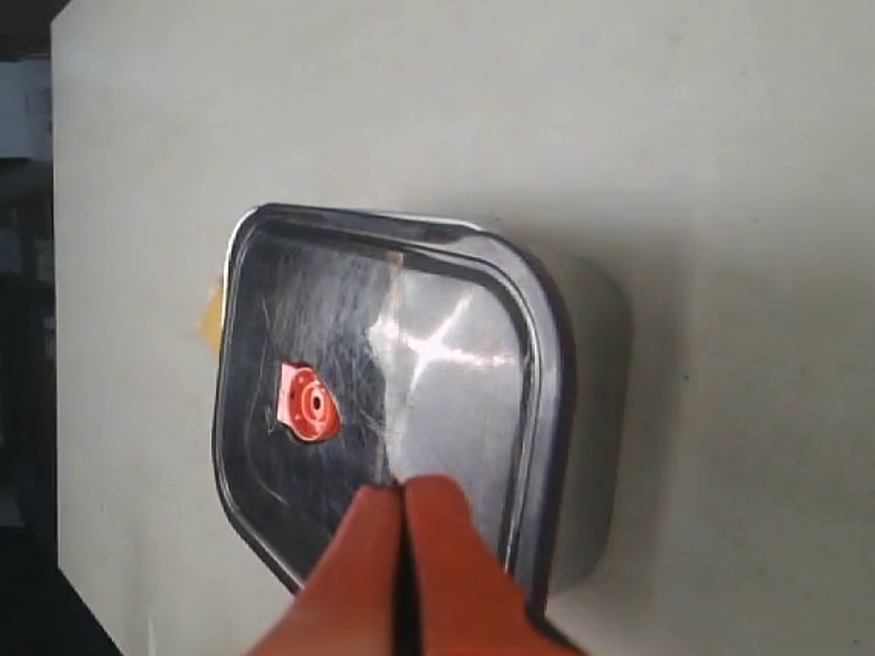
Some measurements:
Q1. How much farther forward along the approach axis is the lid located at (x=374, y=385) than the fingertips? [centimeters]
A1. 15.2 cm

Q2. Determine whether the gripper is lined up with the lid located at (x=374, y=385) to a tolerance of 2.2 cm. Answer yes or no.
A2. no

